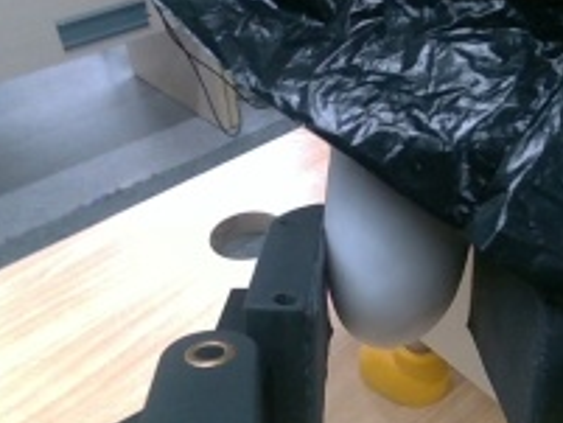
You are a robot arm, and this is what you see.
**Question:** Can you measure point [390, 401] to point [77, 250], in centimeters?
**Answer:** They're about 22.6 centimeters apart.

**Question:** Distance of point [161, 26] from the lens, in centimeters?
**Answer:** I'd say 148.5 centimeters.

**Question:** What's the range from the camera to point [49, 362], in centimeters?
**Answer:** 32.7 centimeters from the camera.

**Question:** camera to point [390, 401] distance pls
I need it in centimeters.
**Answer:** 28.3 centimeters or so.

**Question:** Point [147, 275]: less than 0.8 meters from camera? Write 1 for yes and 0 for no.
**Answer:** 1

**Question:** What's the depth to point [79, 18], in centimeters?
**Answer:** I'd estimate 136.2 centimeters.

